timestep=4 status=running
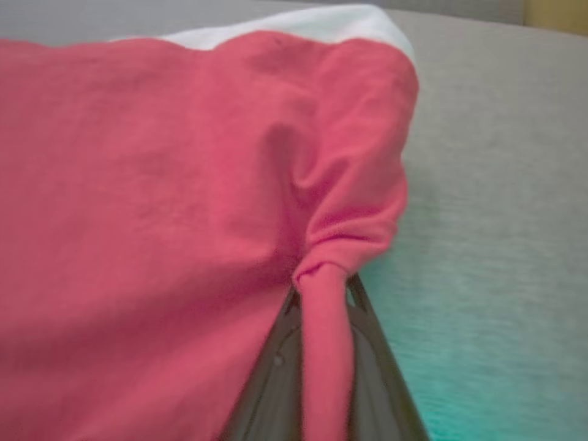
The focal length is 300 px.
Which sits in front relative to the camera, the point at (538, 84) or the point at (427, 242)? the point at (427, 242)
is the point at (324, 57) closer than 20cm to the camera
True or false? true
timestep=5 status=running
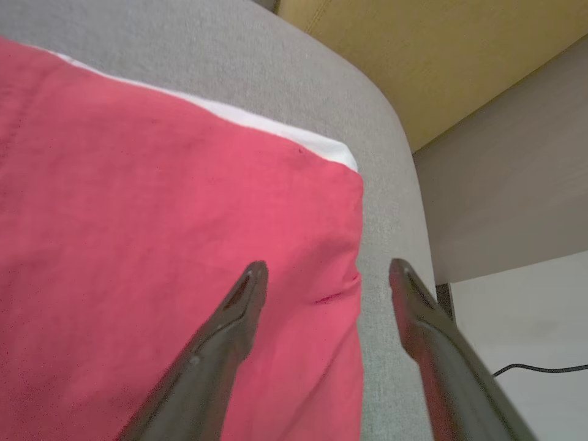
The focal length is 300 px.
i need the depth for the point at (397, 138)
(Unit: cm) 30.9cm
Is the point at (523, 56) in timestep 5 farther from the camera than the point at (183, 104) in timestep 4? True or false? true
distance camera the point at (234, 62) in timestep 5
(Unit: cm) 21.7cm
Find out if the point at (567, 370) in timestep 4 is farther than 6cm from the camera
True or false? true
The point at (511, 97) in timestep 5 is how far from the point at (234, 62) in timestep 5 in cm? 40.5cm
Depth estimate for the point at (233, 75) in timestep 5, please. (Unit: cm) 20.9cm
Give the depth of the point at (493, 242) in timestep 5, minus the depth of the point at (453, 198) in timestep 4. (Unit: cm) 32.1cm
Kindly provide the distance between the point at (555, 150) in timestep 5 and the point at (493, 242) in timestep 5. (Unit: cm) 15.7cm
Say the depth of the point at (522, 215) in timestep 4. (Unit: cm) 12.1cm
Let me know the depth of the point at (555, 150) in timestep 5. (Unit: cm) 34.9cm
